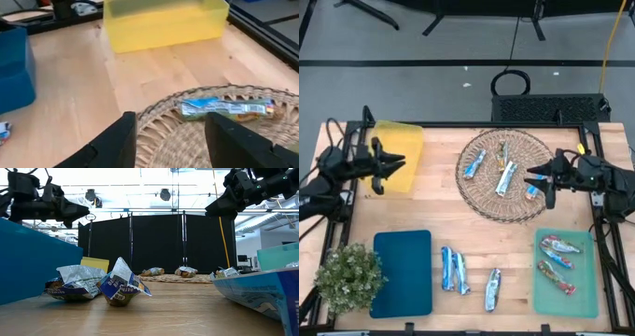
**Question:** Where is the bars at [224, 106] left-right relative to the gripper fingers, and how far?
[A] left 91 millimetres
[B] right 91 millimetres
**Answer:** [B]

**Question:** Depth to the bars at [224, 106], please.
[A] 332 millimetres
[B] 1521 millimetres
[C] 711 millimetres
**Answer:** [A]

